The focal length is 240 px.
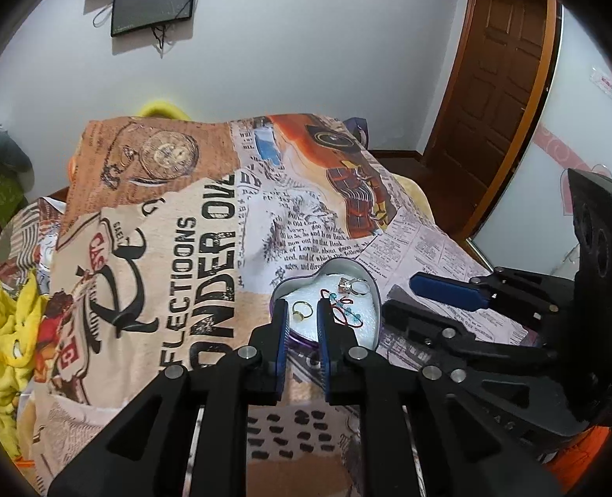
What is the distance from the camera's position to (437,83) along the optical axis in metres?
1.444

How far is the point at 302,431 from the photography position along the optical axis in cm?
14.6

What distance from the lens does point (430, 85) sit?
56.97 inches

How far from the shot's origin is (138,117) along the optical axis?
0.426 metres

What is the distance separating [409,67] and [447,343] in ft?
6.319

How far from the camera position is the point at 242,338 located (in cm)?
19.5

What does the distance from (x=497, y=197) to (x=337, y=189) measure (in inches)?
40.40

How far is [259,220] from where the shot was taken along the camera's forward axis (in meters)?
0.269

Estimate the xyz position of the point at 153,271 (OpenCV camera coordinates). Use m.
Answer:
(-0.151, 0.023, 0.204)

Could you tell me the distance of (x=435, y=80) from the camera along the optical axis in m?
1.416

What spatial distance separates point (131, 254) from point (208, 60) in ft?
3.816

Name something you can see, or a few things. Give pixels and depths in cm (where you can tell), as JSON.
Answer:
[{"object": "gold ring", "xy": [301, 308]}, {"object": "wooden door", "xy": [495, 91]}, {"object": "purple heart-shaped tin", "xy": [376, 295], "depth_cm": 21.5}, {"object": "silver ring", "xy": [352, 285]}]

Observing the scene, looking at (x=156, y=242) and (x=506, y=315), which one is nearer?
(x=506, y=315)

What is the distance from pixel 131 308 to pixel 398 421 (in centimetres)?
21.8

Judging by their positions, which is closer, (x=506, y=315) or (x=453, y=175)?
(x=506, y=315)

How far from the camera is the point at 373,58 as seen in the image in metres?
1.146

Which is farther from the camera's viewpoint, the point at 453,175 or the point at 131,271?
the point at 453,175

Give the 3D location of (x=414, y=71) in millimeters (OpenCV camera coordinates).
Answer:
(816, -1319, 1304)
